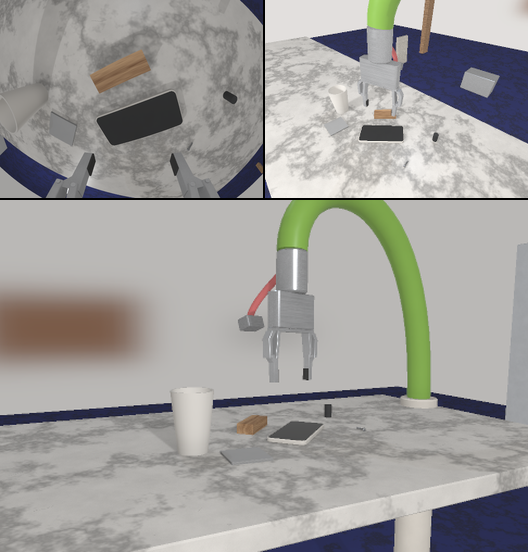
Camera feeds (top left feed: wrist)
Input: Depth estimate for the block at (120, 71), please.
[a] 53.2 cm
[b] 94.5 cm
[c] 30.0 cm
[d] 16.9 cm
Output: [d]
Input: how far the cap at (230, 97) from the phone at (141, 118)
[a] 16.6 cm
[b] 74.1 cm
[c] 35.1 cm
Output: [a]
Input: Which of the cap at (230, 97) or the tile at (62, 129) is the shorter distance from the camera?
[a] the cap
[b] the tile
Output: [a]
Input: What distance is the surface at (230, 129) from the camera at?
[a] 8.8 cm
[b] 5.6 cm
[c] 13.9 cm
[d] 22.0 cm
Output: [d]
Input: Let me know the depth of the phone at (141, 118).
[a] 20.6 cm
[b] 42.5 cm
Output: [a]
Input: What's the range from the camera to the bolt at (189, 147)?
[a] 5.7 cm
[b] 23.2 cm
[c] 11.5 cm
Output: [b]
